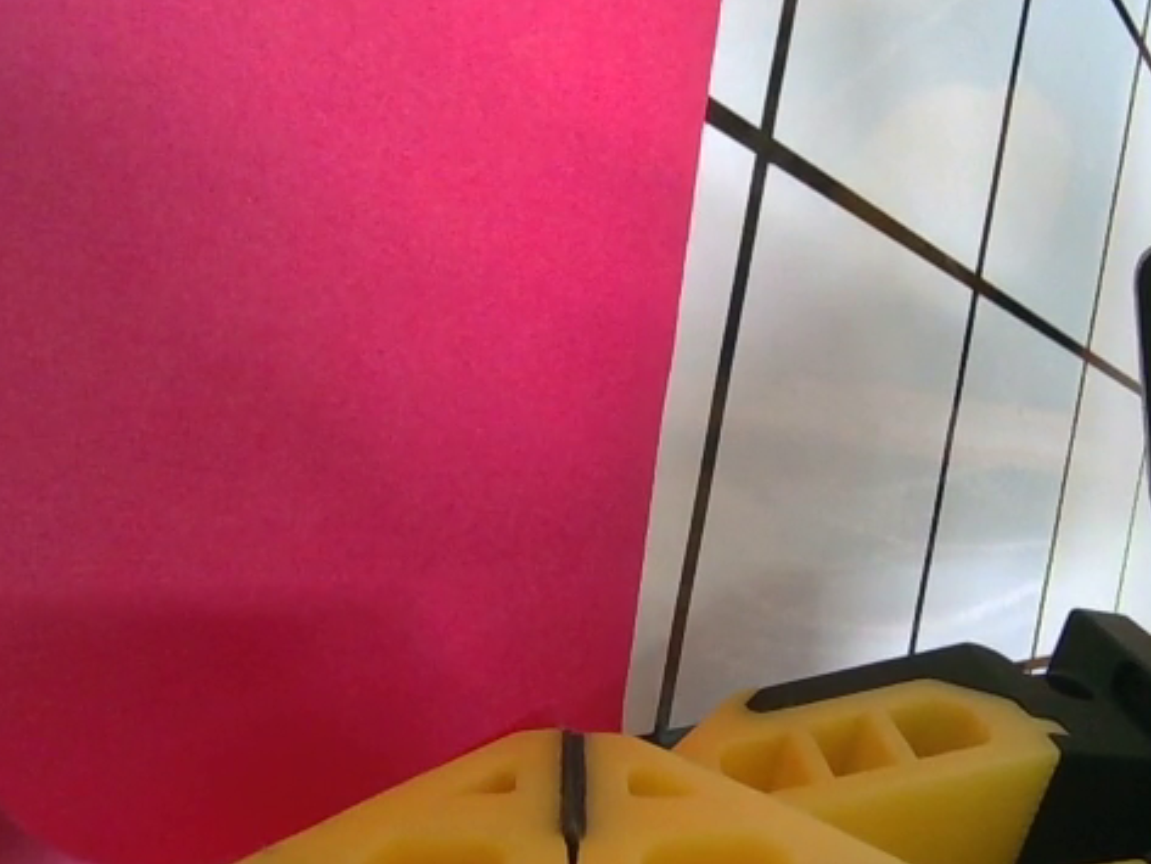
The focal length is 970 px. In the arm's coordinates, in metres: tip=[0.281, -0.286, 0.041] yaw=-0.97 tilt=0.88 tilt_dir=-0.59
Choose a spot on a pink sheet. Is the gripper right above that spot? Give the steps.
Pink sheet: pixel (317, 132)
Spot straight below the gripper: (376, 689)
Offset right in the image ≈ -0.005 m
Offset up in the image ≈ 0.064 m
Image right, in the arm's axes = (cos(yaw), sin(yaw)) = (cos(-0.97), sin(-0.97)) = (0.565, -0.825)
Image up, in the arm's axes = (-sin(yaw), cos(yaw)) = (0.825, 0.565)
Move = offset right × image right + offset up × image up = -0.005 × (0.565, -0.825) + 0.064 × (0.825, 0.565) = (0.050, 0.040) m
Goal = tip + move = (0.281, -0.286) + (0.050, 0.040) = (0.331, -0.246) m
Distance to move = √(0.050² + 0.040²) = 0.064 m
Lined up (within 0.02 m)? 0.064 ≥ 0.02, so no
